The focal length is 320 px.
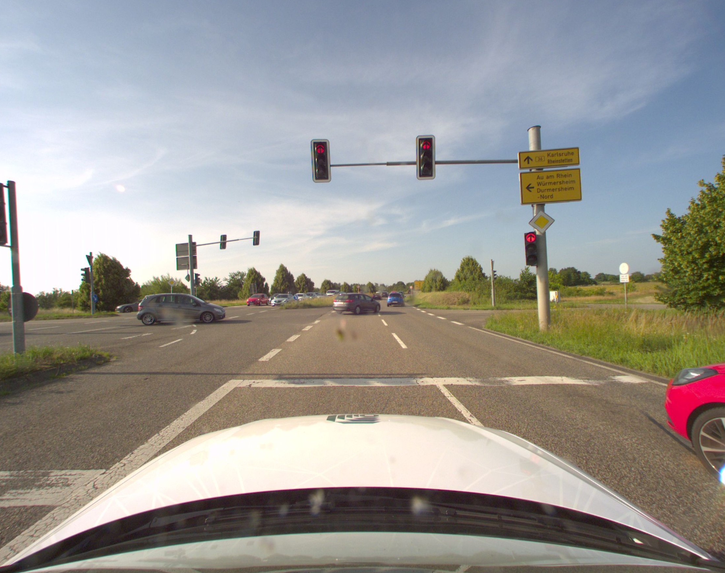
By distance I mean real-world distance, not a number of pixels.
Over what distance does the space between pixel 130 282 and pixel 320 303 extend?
99.3 ft

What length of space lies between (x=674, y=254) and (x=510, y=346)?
35.9 ft

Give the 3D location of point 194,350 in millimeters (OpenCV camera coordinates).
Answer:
(-4595, 1719, 8463)

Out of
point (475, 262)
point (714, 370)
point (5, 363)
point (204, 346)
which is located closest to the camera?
point (714, 370)

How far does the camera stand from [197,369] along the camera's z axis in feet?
20.5

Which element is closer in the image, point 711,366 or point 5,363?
point 711,366

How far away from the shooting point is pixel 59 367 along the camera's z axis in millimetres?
5968

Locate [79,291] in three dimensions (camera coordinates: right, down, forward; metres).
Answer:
(-35.35, 0.65, 38.15)

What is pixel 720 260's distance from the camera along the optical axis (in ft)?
46.5

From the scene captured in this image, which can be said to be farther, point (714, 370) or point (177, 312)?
point (177, 312)

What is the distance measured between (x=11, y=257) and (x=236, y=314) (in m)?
17.9

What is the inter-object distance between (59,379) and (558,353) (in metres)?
10.7

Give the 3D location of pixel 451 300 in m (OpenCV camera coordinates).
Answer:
(9.25, 1.45, 33.73)

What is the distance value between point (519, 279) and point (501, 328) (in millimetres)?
22912

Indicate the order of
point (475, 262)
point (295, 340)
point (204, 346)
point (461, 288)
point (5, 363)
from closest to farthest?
1. point (5, 363)
2. point (204, 346)
3. point (295, 340)
4. point (461, 288)
5. point (475, 262)

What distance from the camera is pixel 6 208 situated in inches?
228

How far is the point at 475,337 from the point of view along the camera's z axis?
10.8 meters

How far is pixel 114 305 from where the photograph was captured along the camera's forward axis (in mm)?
39902

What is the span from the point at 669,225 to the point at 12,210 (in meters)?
21.9

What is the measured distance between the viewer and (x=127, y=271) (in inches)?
1642

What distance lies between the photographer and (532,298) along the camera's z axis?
32289 millimetres

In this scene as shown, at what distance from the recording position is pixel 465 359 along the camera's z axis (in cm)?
731

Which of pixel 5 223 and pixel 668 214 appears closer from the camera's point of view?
pixel 5 223
